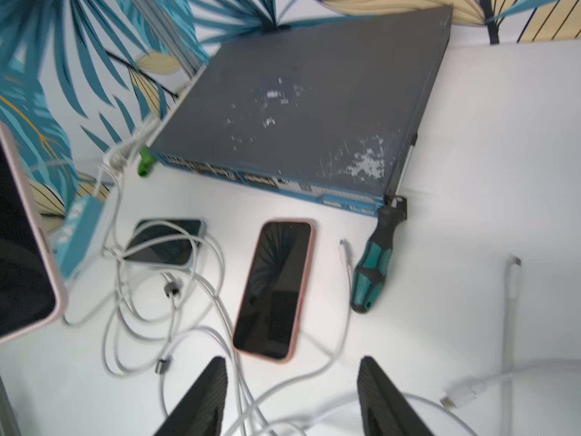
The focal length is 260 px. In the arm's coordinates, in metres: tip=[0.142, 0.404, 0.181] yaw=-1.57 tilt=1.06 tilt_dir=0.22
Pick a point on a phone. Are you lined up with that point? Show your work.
Phone: pixel (267, 319)
Going straight down, the gripper lands at: (359, 384)
Gap right in the image ≈ -0.089 m
Gap up in the image ≈ 0.056 m
Image right, in the arm's axes = (cos(yaw), sin(yaw)) = (cos(-1.57), sin(-1.57)) = (0.001, -1.000)
Image up, in the arm's axes = (-sin(yaw), cos(yaw)) = (1.000, 0.001)
Move = gap right * image right + gap up * image up = -0.089 * (0.001, -1.000) + 0.056 * (1.000, 0.001) = (0.056, 0.089) m
New position = tip + move = (0.142, 0.404) + (0.056, 0.089) = (0.198, 0.493) m
Length of the move = sqrt(0.056^2 + 0.089^2) = 0.105 m
Lined up (within 0.02 m)? 0.105 >= 0.02, so no
